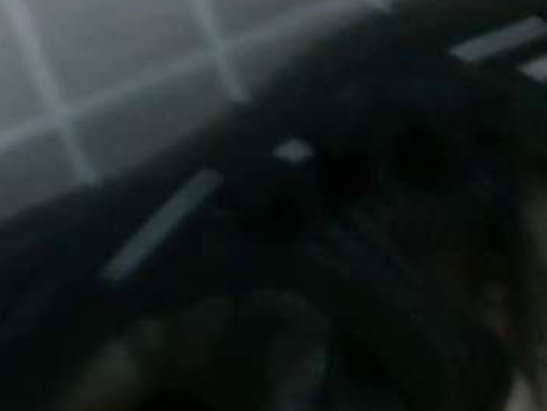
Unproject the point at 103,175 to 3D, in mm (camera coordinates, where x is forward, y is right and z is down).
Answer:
(203, -38, -7)

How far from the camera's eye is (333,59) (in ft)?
0.711

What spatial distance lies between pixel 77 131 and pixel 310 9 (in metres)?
0.061

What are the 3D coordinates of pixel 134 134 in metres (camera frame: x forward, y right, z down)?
(0.206, -0.031, -0.016)

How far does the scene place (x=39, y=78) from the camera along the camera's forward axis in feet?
0.661

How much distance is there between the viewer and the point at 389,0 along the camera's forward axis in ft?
0.722

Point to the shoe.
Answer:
(402, 146)

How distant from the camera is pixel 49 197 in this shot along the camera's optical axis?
0.660 ft

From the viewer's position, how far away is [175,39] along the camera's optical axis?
0.208 metres

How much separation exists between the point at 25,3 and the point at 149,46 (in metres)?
0.029

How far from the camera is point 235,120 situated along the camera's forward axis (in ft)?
0.692

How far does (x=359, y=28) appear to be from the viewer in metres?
0.218

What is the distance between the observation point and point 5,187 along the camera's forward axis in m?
0.199
